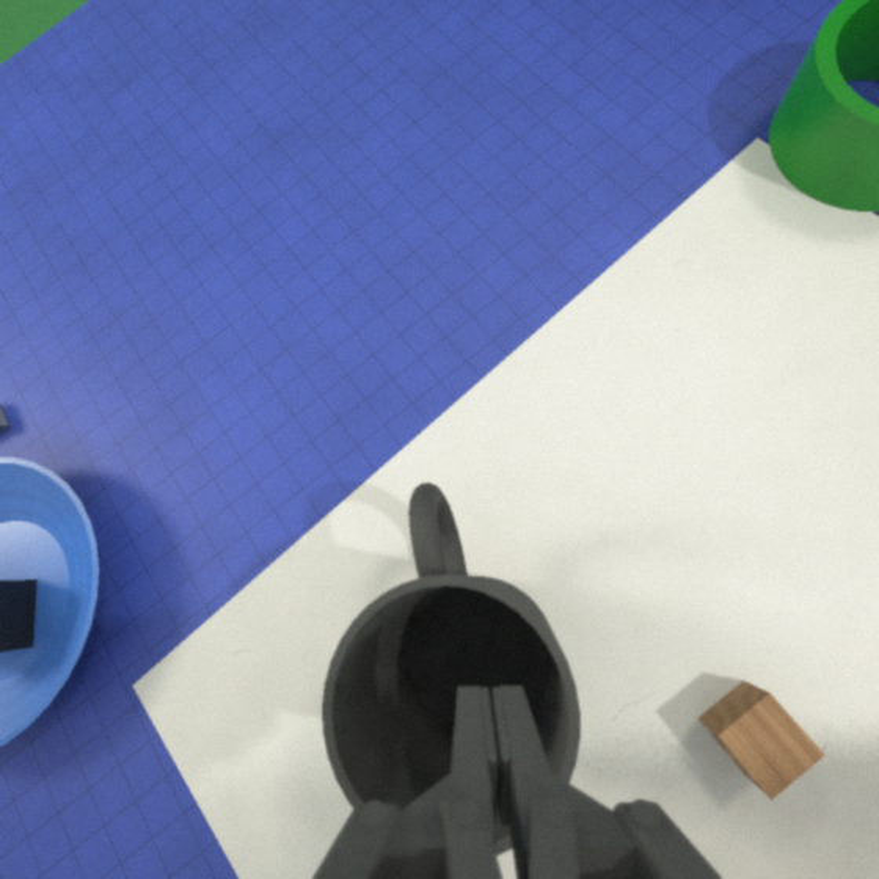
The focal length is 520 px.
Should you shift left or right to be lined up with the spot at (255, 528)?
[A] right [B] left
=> B
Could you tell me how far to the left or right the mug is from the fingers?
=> 0.7 in to the left
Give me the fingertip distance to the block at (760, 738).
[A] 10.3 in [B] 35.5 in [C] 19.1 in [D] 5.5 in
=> D
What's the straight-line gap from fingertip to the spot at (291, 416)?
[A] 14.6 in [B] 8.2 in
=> B
